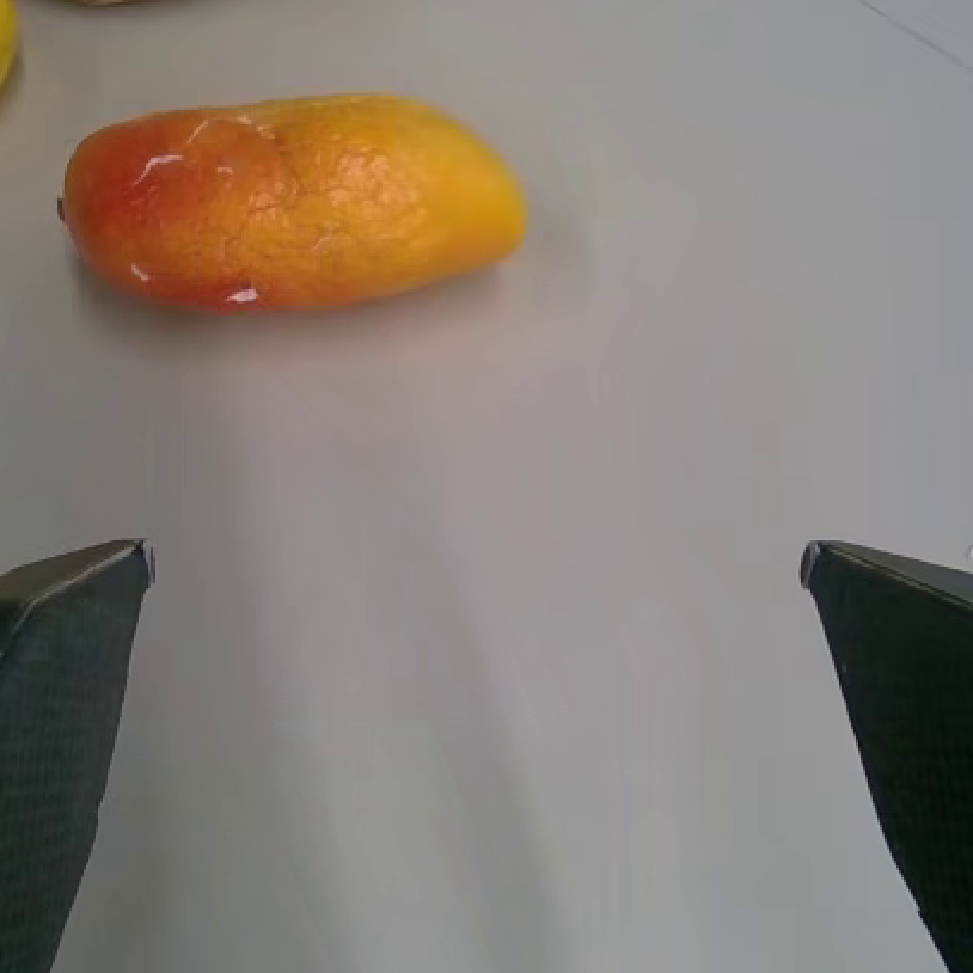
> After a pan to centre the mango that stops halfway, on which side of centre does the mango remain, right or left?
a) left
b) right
a
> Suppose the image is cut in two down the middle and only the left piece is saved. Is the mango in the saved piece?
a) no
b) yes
b
